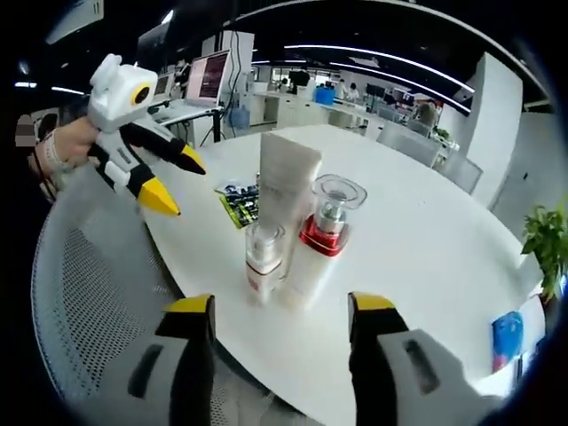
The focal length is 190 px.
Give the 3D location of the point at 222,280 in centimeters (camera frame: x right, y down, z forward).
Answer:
(-8.2, 9.3, 23.4)

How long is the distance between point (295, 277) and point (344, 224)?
0.260 feet

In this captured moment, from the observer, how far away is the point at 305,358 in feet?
0.533

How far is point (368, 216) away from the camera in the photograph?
0.376m

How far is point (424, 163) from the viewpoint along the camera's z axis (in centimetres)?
85.7

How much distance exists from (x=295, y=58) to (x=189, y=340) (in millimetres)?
6182

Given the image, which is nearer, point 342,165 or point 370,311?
point 370,311

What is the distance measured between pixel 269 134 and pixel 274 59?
237.99 inches

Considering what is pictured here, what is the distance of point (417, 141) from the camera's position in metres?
0.901

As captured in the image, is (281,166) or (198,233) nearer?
(281,166)

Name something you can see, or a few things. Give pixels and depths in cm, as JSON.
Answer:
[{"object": "small pump bottle", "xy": [264, 257], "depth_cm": 15.1}, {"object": "tube", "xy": [287, 186], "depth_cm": 14.4}, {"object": "red-collared bottle", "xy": [319, 238], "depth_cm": 13.9}]

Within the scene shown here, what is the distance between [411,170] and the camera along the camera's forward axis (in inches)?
26.36

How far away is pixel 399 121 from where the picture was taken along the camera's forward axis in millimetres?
2949

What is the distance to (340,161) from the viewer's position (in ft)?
1.988

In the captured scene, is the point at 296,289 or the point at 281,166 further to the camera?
the point at 296,289

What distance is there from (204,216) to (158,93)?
1563mm

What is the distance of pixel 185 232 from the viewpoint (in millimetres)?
292

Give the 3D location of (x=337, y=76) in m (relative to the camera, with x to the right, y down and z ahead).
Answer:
(1.631, -3.990, 4.265)
